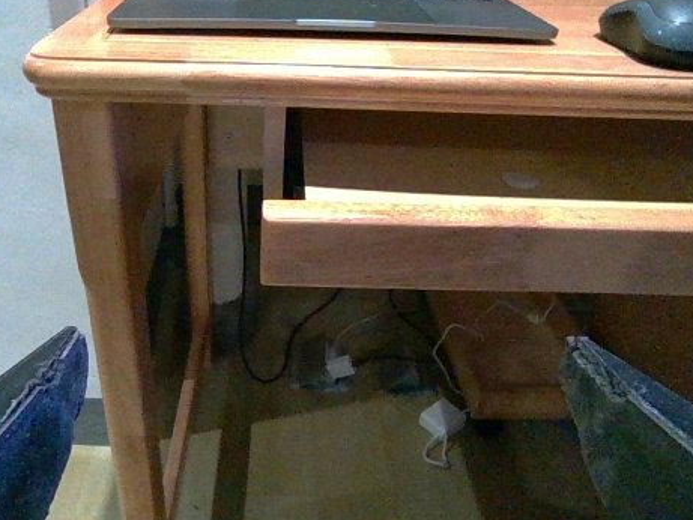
### How far forward must the end effector still travel before its fingertips draw level with the mouse? A rough figure will do.
29 centimetres

### how far sideways is the mouse from the tool tip
A rough figure will do.
23 centimetres right

